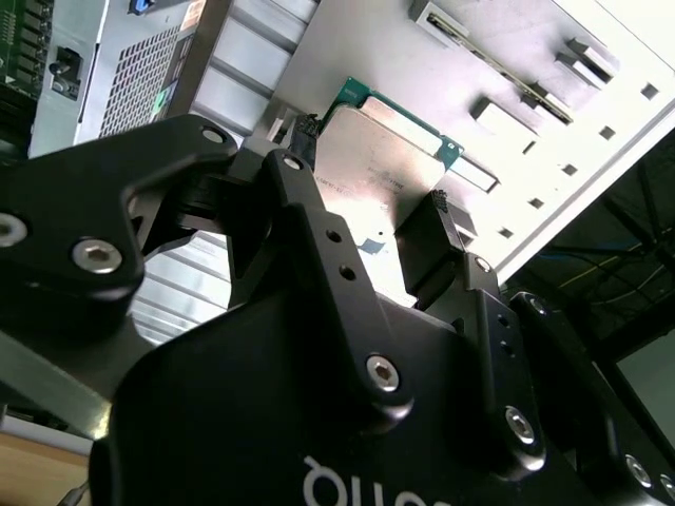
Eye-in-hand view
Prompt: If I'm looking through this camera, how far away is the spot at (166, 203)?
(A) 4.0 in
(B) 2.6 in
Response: A

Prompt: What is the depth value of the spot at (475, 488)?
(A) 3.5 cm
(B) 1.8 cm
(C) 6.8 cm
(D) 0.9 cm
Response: C

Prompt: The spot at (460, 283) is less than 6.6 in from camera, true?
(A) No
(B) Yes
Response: B

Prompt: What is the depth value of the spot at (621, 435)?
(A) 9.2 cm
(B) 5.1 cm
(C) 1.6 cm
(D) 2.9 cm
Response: A

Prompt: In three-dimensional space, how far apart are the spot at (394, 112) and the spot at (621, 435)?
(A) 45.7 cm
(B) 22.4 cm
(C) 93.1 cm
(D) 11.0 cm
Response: D

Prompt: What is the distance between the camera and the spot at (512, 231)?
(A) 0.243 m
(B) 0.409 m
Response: B

